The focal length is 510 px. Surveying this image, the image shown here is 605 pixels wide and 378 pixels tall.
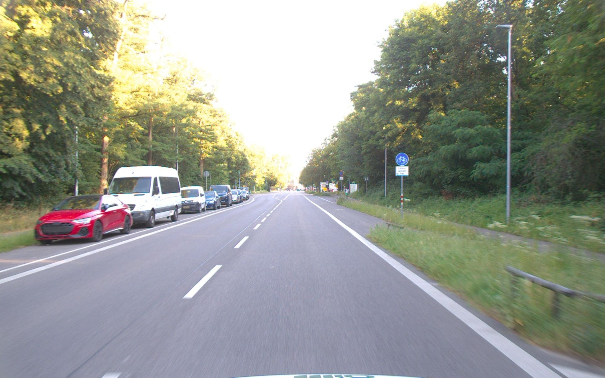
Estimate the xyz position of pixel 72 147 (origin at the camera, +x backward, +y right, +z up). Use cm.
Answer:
(-2522, -1168, 181)

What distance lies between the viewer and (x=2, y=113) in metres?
22.1

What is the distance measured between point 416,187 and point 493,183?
10426mm

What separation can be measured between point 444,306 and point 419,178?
3651cm

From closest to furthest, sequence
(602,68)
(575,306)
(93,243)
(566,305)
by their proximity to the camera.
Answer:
(575,306) < (566,305) < (93,243) < (602,68)

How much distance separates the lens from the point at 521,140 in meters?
29.9

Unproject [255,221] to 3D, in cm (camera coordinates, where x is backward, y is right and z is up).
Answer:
(-2171, -224, -146)

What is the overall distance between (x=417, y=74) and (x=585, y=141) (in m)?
17.3

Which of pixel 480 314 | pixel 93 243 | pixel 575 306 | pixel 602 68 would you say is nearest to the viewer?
pixel 575 306

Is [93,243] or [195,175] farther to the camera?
[195,175]

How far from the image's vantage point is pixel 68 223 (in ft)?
49.7

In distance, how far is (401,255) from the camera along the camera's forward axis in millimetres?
11459

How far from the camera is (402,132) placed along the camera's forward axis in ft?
144

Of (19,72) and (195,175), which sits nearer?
(19,72)

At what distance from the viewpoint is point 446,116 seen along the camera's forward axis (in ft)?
111

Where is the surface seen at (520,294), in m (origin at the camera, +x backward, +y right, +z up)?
(-5.60, 2.34, -1.14)

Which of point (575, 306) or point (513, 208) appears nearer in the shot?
point (575, 306)

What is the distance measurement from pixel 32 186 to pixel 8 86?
250 inches

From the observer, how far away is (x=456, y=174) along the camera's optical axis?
33730mm

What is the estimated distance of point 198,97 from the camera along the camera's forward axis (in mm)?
64861

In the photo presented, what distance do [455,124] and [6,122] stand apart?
24516 mm

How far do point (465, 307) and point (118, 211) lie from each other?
13.9 meters

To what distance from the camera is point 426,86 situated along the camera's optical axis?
136ft
